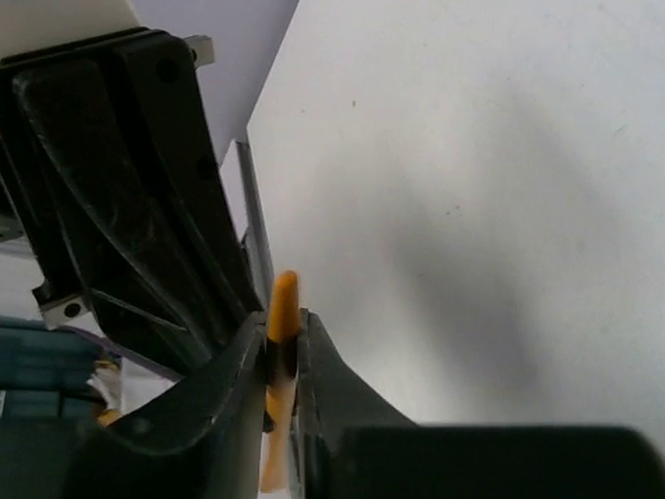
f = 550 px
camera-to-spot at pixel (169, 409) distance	8 cm
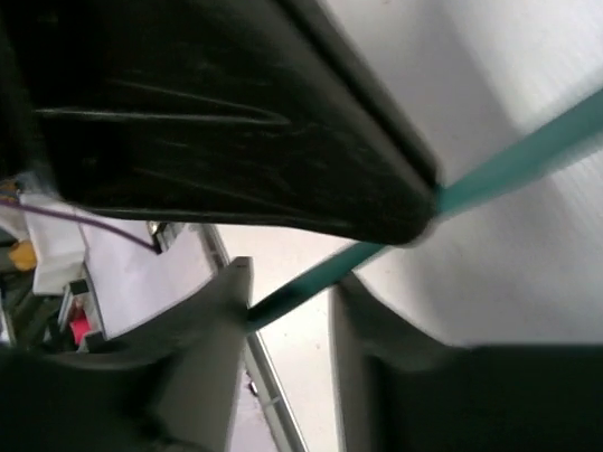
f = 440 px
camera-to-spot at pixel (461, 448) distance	3 cm
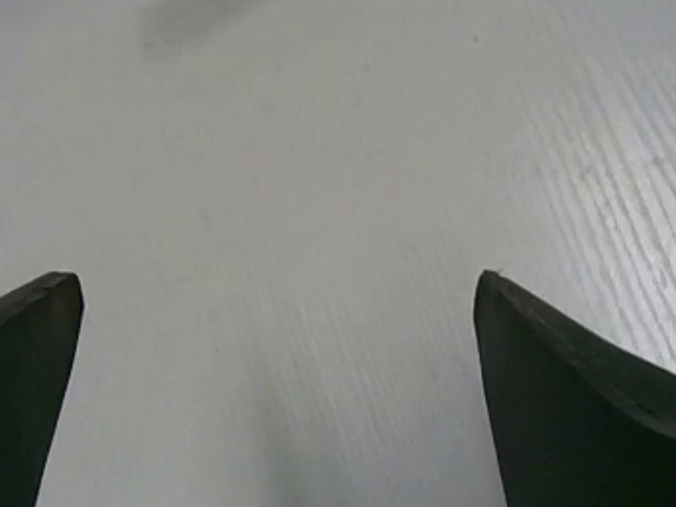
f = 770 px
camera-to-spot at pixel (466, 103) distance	33 cm
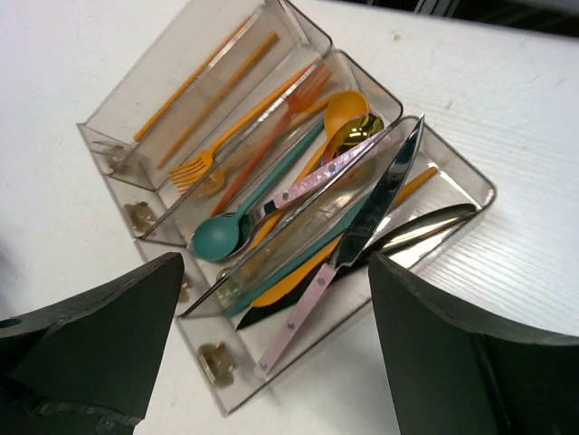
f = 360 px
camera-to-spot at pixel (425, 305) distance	9 cm
